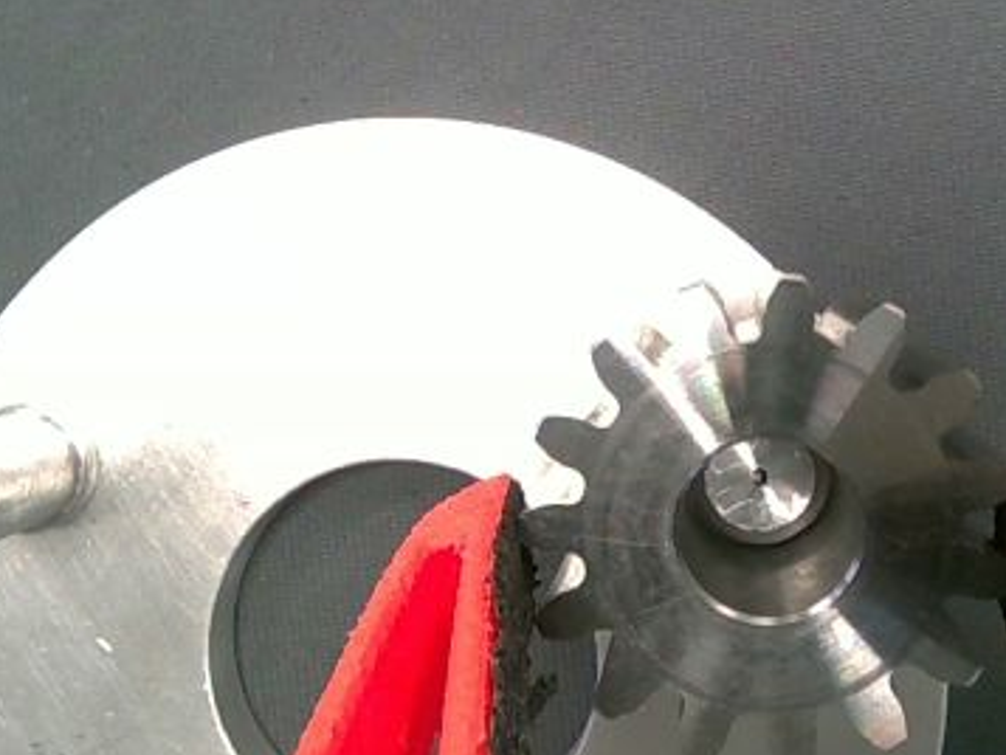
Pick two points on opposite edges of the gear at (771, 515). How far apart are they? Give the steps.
Physical size ≈ 3.6 cm
Opposite edges: (756, 714), (791, 276)
Apparent size = √((791 − 756)² + (714 − 276)²) = 439 px
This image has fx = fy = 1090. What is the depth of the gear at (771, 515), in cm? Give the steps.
Depth = focal length × physical size / apparent size = 1090 × 3.6 / 439 = 8.9 cm
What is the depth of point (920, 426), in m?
0.087
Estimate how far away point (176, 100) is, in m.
0.142
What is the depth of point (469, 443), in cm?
13.5
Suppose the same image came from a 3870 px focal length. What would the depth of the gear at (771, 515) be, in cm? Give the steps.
Depth = focal length × physical size / apparent size = 3870 × 3.6 / 439 = 31.7 cm
